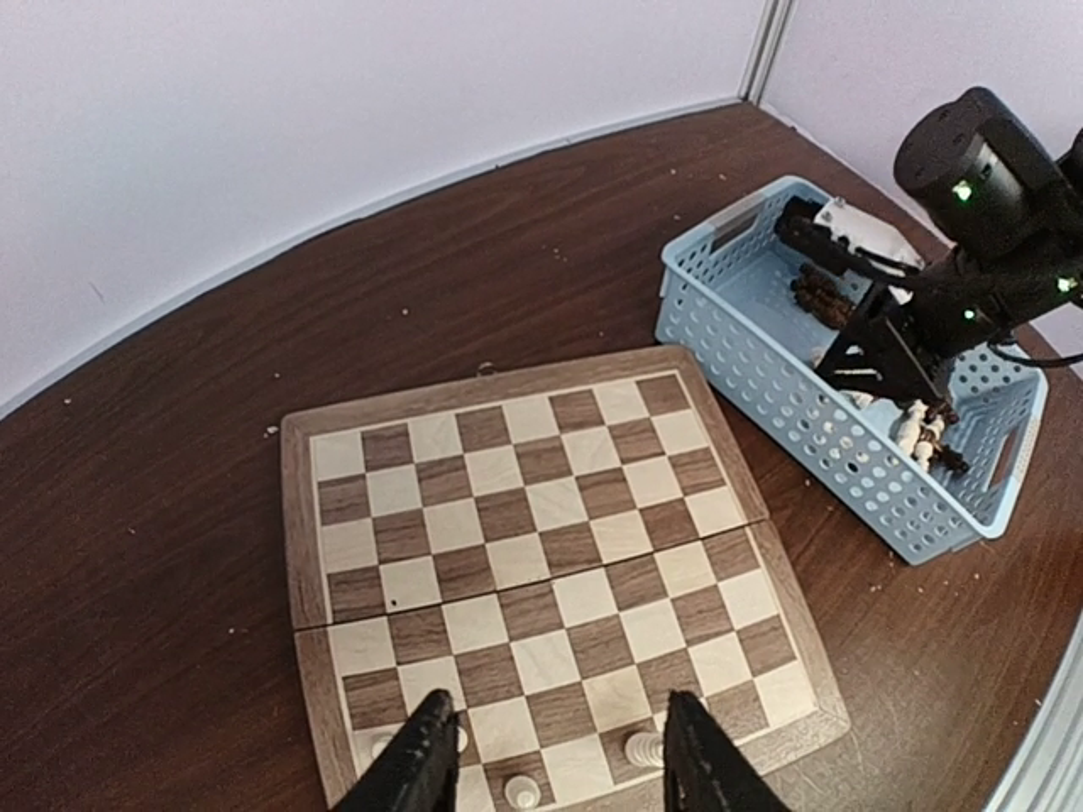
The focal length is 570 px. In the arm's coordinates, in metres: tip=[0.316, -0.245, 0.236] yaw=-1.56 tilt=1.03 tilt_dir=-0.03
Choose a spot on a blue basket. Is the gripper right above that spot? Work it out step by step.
Blue basket: at (731, 312)
Where the gripper would land: (531, 748)
Error right in the picture ≈ 0.116 m
Error up in the picture ≈ 0.247 m
Picture right, in the arm's axes = (cos(yaw), sin(yaw)) = (cos(-1.56), sin(-1.56)) = (0.011, -1.000)
Picture up, in the arm's axes = (-sin(yaw), cos(yaw)) = (1.000, 0.011)
Move = error right × picture right + error up × picture up = 0.116 × (0.011, -1.000) + 0.247 × (1.000, 0.011) = (0.248, -0.113) m
New position = tip + move = (0.316, -0.245) + (0.248, -0.113) = (0.564, -0.358) m
Length of the move = √(0.248² + (-0.113)²) = 0.273 m
Lined up (within 0.02 m)? 0.273 ≥ 0.02, so no
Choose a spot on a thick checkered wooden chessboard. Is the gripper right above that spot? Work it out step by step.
Thick checkered wooden chessboard: at (544, 545)
Where the gripper would land: (531, 748)
Error right in the picture ≈ 0.003 m
Error up in the picture ≈ 0.113 m
Picture right, in the arm's axes = (cos(yaw), sin(yaw)) = (cos(-1.56), sin(-1.56)) = (0.011, -1.000)
Picture up, in the arm's axes = (-sin(yaw), cos(yaw)) = (1.000, 0.011)
Move = error right × picture right + error up × picture up = 0.003 × (0.011, -1.000) + 0.113 × (1.000, 0.011) = (0.113, -0.002) m
New position = tip + move = (0.316, -0.245) + (0.113, -0.002) = (0.429, -0.247) m
Length of the move = √(0.113² + (-0.002)²) = 0.113 m
Lined up (within 0.02 m)? 0.113 ≥ 0.02, so no
